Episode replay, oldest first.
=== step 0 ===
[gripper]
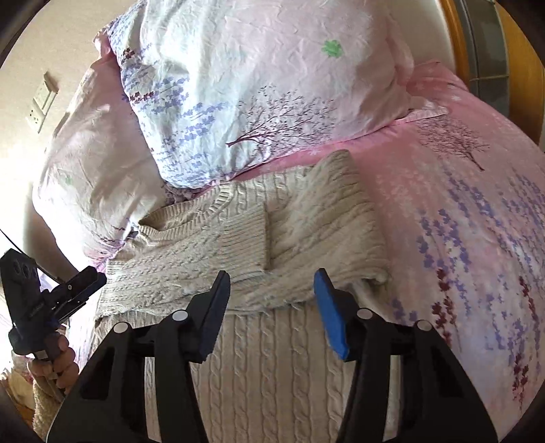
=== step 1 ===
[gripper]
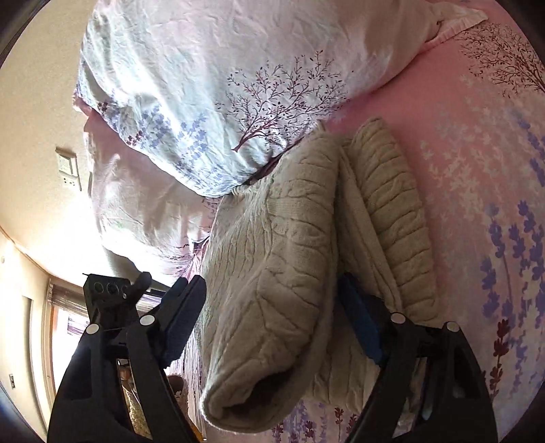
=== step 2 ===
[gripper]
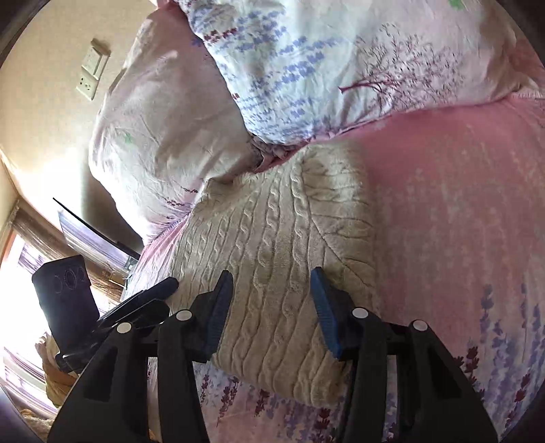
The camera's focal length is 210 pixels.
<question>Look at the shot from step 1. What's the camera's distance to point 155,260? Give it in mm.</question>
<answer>Approximately 469 mm.</answer>
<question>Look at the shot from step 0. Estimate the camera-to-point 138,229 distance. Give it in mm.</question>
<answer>About 369 mm from the camera.</answer>
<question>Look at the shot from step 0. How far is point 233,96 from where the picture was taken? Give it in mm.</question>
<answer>216 mm from the camera.</answer>
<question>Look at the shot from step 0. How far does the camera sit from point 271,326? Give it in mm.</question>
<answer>Point 271,326 sits about 159 mm away.</answer>
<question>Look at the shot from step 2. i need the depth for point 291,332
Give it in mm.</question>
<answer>Its depth is about 109 mm.</answer>
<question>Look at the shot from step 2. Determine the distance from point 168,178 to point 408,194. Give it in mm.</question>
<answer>About 358 mm.</answer>
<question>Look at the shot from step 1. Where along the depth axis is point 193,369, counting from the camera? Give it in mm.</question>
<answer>Approximately 362 mm.</answer>
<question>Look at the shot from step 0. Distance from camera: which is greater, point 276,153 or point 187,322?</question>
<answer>Point 276,153 is further.</answer>
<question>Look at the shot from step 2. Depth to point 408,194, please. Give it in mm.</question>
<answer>Somewhere near 152 mm.</answer>
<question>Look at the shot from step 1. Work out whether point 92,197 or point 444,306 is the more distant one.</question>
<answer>Point 92,197 lies farther out.</answer>
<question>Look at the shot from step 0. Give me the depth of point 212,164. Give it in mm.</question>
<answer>Roughly 286 mm.</answer>
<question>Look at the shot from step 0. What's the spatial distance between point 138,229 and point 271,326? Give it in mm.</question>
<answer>Straight line: 354 mm.</answer>
